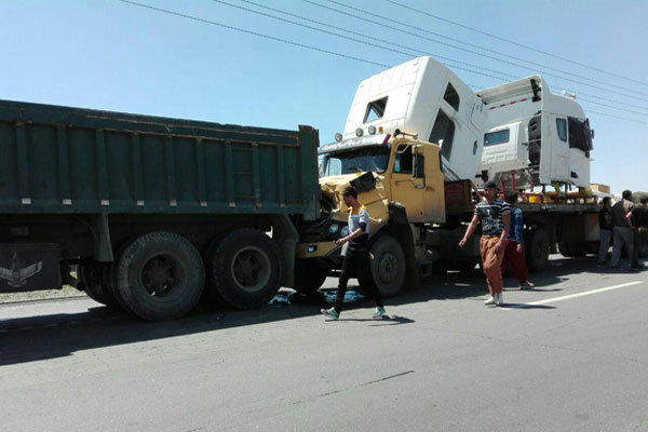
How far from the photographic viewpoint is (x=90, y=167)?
6523mm

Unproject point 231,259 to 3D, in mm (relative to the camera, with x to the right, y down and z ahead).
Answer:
(-1348, 638, 7617)

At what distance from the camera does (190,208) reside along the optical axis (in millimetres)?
7262

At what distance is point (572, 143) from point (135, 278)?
11.7 metres

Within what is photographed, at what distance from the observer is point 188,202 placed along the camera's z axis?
7277 millimetres

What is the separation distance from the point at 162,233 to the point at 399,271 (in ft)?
13.4

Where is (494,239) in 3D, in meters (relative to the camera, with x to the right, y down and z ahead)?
(2.50, 0.34, 7.68)

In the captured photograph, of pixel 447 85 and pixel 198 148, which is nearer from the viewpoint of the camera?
pixel 198 148

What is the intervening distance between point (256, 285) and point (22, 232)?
3194mm

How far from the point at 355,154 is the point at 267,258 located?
2.88 m

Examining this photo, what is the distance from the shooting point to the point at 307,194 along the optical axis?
8492 mm

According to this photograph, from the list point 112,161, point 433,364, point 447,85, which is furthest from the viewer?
point 447,85

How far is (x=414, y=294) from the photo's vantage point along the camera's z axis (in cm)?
940

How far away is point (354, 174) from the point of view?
9367 millimetres

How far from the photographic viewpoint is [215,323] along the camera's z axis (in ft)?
22.9

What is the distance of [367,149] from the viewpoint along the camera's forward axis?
31.2ft

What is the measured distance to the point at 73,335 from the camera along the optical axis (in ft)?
21.5

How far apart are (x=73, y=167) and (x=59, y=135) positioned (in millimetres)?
414

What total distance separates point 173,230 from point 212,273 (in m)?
0.84

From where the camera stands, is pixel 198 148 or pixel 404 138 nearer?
pixel 198 148

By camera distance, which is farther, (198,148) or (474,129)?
(474,129)

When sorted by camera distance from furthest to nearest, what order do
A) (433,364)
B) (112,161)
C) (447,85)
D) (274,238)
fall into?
(447,85) > (274,238) > (112,161) > (433,364)

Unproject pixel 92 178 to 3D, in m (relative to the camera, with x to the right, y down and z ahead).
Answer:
(-2.90, -0.47, 6.53)
